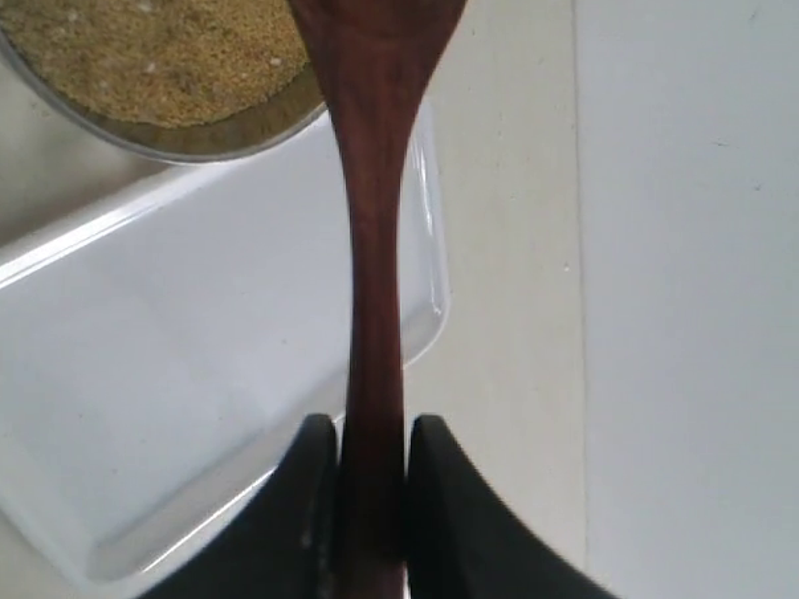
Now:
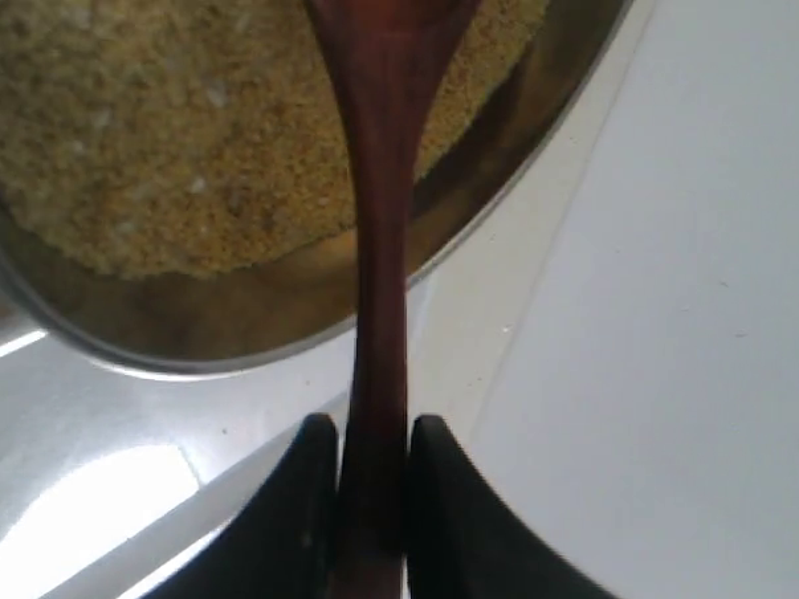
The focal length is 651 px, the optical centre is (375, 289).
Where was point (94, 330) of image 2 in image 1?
[82, 117]
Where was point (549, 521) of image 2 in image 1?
[686, 472]
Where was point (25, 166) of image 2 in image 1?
[36, 40]
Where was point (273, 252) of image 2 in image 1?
[219, 114]
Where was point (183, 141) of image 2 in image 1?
[129, 34]
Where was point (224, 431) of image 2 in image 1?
[290, 346]
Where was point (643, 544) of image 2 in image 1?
[773, 459]
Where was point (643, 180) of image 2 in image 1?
[622, 87]
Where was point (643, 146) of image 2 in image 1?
[610, 57]
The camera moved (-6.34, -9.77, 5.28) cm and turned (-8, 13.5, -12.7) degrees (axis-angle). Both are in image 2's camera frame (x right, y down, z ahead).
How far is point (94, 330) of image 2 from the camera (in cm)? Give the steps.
Match in image 1: (82, 117)
Lens distortion: small
Without the rotation = (82, 117) rotated by (8, -13.5, 12.7) degrees = (-84, -113)
Parallax in y = -113 - 330 = -443 px
Pixels from centre = -113 - 289 = -402 px
Depth = (focal length * move down - pixels from centre * move ahead) / parallax = (651 * (-9.77) - (-402) * 5.28) / (-443) = (-6360.27 - (-2122.56)) / (-443) = -4237.71 / (-443) = 9.6 cm
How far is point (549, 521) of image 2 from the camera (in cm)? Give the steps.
Match in image 1: (686, 472)
Lens distortion: small
Without the rotation = (686, 472) rotated by (8, -13.5, 12.7) degrees = (476, 409)
Parallax in y = 409 - 521 = -112 px
Pixels from centre = 409 - 289 = 120 px
Depth = (focal length * move down - pixels from centre * move ahead) / parallax = (651 * (-9.77) - 120 * 5.28) / (-112) = (-6360.27 - 633.6) / (-112) = -6993.87 / (-112) = 62.4 cm
